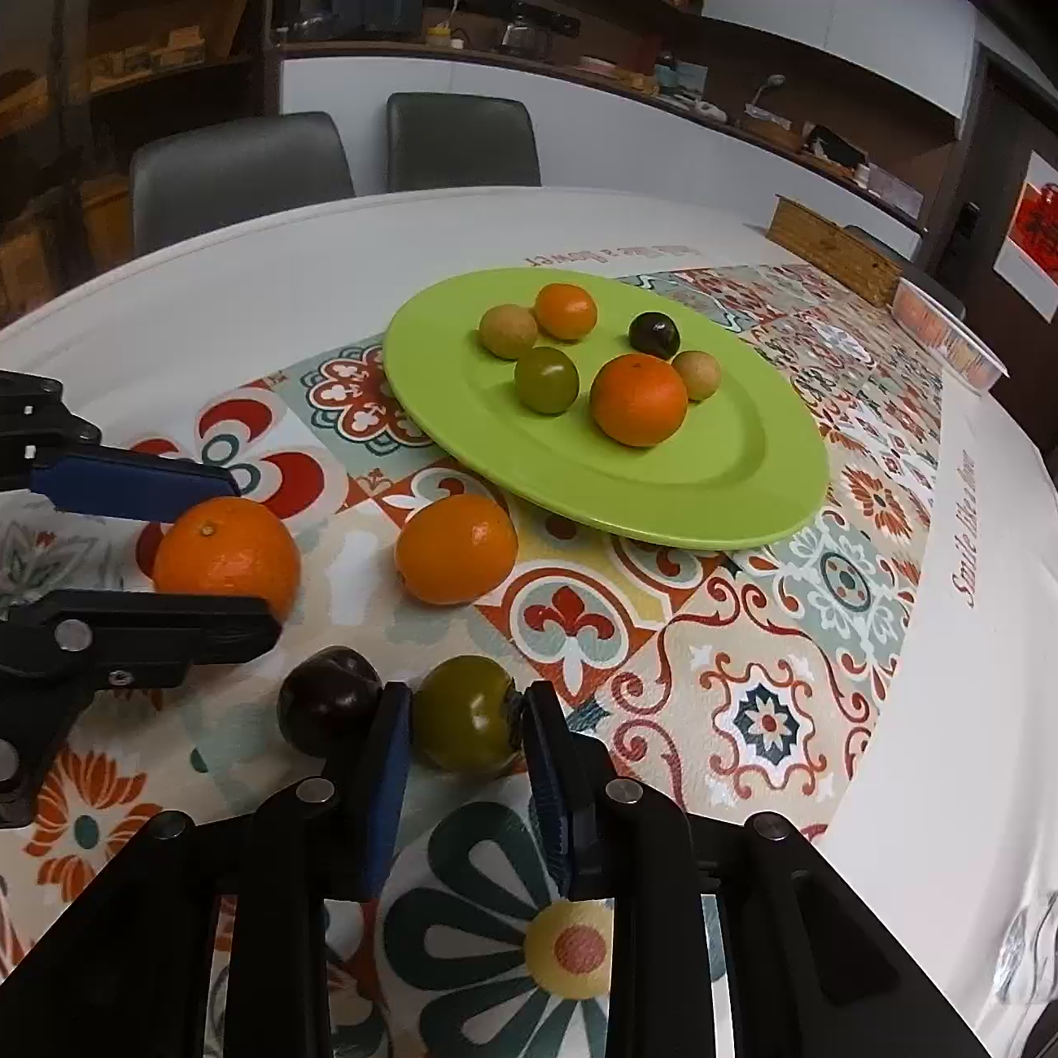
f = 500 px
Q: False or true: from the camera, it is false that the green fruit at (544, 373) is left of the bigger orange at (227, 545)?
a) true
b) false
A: a) true
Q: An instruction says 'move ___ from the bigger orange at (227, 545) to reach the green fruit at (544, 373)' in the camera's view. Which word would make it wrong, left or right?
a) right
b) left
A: b) left
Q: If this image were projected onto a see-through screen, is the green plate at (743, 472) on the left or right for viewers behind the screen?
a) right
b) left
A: b) left
